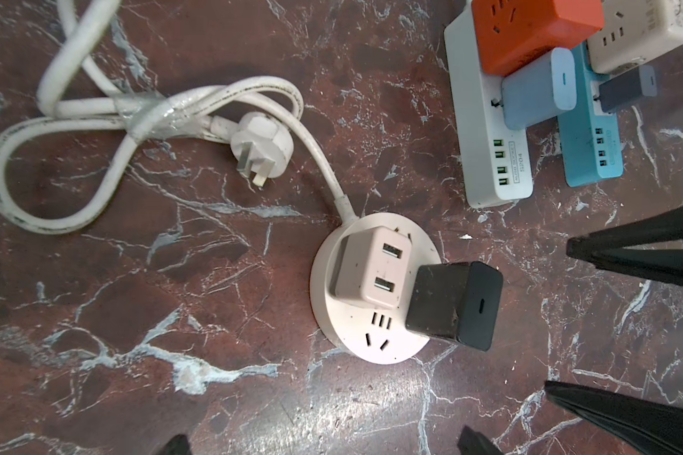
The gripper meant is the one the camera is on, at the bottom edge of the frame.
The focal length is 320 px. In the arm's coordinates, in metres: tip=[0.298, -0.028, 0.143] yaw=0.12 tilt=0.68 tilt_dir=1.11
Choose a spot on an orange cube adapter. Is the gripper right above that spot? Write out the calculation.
Orange cube adapter: pixel (529, 21)
Where the gripper would land: (249, 364)
Gap right in the picture ≈ 0.177 m
Gap up in the picture ≈ 0.225 m
Picture right, in the arm's axes = (cos(yaw), sin(yaw)) = (cos(0.12), sin(0.12)) = (0.993, 0.120)
Picture up, in the arm's axes = (-sin(yaw), cos(yaw)) = (-0.120, 0.993)
Move = gap right × picture right + gap up × picture up = 0.177 × (0.993, 0.120) + 0.225 × (-0.120, 0.993) = (0.149, 0.245) m
Target = tip + move = (0.298, -0.028) + (0.149, 0.245) = (0.447, 0.217) m
Length of the move = √(0.149² + 0.245²) = 0.287 m
Lined up (within 0.02 m)? 0.287 ≥ 0.02, so no
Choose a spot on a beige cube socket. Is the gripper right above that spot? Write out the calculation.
Beige cube socket: pixel (372, 277)
Where the gripper would land: (249, 364)
Gap right in the picture ≈ 0.050 m
Gap up in the picture ≈ 0.051 m
Picture right, in the arm's axes = (cos(yaw), sin(yaw)) = (cos(0.12), sin(0.12)) = (0.993, 0.120)
Picture up, in the arm's axes = (-sin(yaw), cos(yaw)) = (-0.120, 0.993)
Move = gap right × picture right + gap up × picture up = 0.050 × (0.993, 0.120) + 0.051 × (-0.120, 0.993) = (0.044, 0.057) m
Target = tip + move = (0.298, -0.028) + (0.044, 0.057) = (0.342, 0.029) m
Length of the move = √(0.044² + 0.057²) = 0.072 m
Lined up (within 0.02 m)? 0.072 ≥ 0.02, so no
